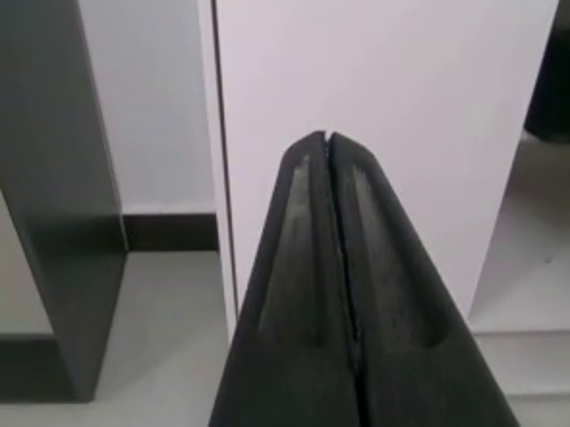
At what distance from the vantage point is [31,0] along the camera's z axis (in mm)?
559

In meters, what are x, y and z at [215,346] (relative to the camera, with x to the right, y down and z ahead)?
(-0.088, 0.167, 0.817)

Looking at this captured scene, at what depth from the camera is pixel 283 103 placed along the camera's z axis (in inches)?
18.63

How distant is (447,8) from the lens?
16.86 inches

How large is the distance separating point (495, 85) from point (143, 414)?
53.8 cm

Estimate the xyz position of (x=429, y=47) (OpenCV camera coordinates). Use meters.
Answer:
(0.102, -0.117, 0.448)

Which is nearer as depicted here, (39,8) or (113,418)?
(39,8)

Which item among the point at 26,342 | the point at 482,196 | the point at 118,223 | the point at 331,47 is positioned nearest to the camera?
the point at 331,47

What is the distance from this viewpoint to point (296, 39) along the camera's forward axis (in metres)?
0.438

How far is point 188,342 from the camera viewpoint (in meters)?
0.823

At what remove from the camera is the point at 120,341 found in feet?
2.702

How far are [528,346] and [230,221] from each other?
0.442 meters

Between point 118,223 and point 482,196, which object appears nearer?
point 482,196

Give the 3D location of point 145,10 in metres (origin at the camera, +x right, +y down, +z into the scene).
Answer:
(-0.154, -0.225, 0.697)

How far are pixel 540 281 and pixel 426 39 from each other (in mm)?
390

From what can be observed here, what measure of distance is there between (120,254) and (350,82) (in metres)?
0.521

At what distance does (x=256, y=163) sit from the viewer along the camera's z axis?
0.509m

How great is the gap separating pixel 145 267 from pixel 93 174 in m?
0.188

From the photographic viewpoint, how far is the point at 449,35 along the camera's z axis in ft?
1.452

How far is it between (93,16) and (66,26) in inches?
2.24

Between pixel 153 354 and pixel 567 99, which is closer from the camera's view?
pixel 567 99

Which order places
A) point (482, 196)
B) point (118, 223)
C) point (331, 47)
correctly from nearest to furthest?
1. point (331, 47)
2. point (482, 196)
3. point (118, 223)

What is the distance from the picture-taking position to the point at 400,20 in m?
0.432
